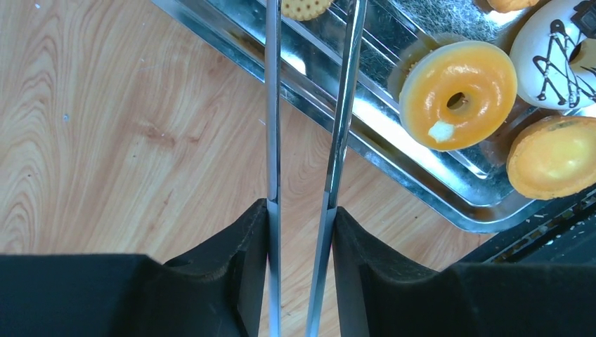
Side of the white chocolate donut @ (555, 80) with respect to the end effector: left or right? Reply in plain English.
The lateral correction needed for the white chocolate donut @ (555, 80) is to the right.
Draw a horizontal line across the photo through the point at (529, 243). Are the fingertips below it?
No.
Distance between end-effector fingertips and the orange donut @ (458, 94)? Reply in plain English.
Straight-line range from the fingertips to the orange donut @ (458, 94): 127mm.
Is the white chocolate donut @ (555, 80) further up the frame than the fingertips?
Yes.
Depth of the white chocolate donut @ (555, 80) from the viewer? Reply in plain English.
The camera is separated from the white chocolate donut @ (555, 80) by 171mm.
